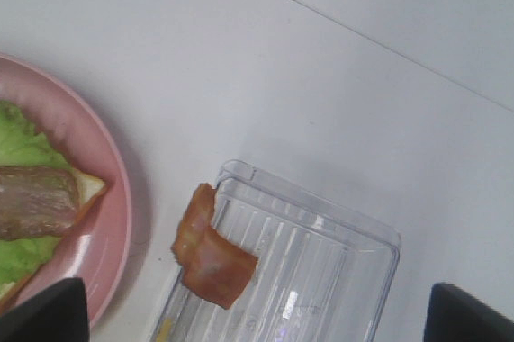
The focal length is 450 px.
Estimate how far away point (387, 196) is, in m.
0.35
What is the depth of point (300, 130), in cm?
34.4
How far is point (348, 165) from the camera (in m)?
0.35
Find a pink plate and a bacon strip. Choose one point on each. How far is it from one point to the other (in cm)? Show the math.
Pink plate: pixel (92, 253), depth ≈ 29.6 cm
Bacon strip: pixel (20, 201), depth ≈ 26.4 cm
Gap in the image plane ≈ 4.6 cm
Depth gap = 29.6 - 26.4 = 3.2 cm
Distance = sqrt(gap in the image plane^2 + depth gap^2) = sqrt(4.6^2 + 3.2^2) = 5.6 cm
